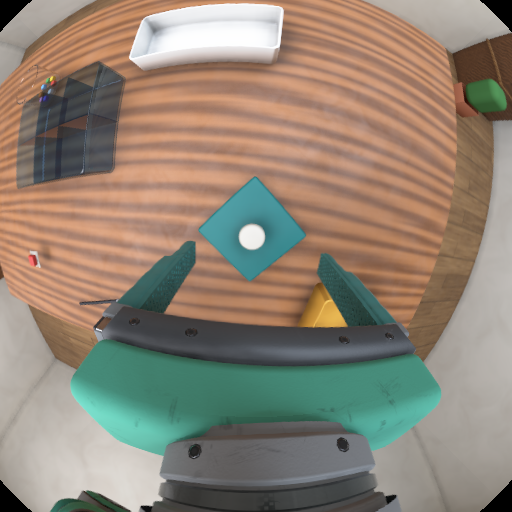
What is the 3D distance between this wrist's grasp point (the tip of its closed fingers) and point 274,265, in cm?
12.7

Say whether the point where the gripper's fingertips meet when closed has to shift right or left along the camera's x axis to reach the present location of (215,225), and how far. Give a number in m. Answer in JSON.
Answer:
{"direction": "left", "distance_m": 0.062}

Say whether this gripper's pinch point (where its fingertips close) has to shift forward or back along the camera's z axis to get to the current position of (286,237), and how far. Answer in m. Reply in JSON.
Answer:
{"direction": "forward", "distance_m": 0.098}

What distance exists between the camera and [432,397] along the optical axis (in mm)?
39

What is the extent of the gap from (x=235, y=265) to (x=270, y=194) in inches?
4.80

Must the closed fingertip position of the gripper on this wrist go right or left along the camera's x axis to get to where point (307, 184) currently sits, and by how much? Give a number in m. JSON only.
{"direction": "right", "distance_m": 0.074}

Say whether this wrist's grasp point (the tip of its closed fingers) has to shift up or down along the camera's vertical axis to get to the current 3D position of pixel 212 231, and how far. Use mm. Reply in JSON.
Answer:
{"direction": "up", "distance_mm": 39}

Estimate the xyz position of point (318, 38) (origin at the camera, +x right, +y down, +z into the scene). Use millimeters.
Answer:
(102, -356, 187)

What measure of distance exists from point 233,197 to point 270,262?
115mm

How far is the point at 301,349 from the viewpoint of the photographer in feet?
0.217

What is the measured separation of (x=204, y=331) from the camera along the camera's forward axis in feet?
0.230

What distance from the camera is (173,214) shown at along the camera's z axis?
11.76 inches

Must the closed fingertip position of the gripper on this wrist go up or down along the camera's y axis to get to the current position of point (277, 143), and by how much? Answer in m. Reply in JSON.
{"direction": "up", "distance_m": 0.163}

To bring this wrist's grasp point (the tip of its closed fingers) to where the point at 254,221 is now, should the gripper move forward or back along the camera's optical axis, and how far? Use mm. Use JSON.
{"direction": "forward", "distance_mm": 89}

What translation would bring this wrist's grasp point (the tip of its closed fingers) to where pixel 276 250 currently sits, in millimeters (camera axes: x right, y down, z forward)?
(29, -10, 105)

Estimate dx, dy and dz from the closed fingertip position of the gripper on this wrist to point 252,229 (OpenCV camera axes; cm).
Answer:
(-0.7, -3.7, 6.4)

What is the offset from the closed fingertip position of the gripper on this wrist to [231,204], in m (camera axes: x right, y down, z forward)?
(-0.038, -0.076, 0.079)

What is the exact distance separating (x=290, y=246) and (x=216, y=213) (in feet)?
0.401

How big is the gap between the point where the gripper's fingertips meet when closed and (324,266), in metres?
0.067

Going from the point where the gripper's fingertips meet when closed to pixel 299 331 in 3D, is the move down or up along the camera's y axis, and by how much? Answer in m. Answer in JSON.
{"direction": "down", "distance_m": 0.028}
